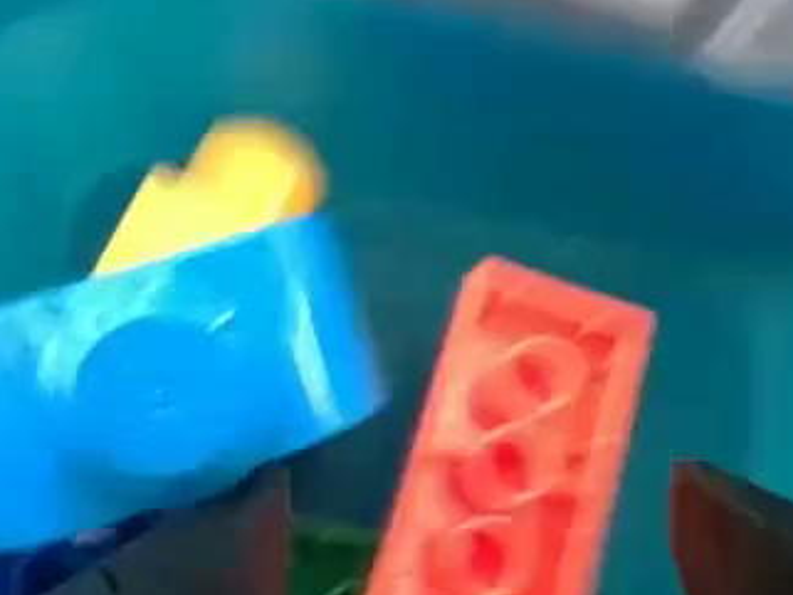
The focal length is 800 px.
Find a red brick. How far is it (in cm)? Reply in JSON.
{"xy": [505, 490], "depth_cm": 13.2}
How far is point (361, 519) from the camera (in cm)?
17.0
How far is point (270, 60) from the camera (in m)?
0.146
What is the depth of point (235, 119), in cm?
16.4
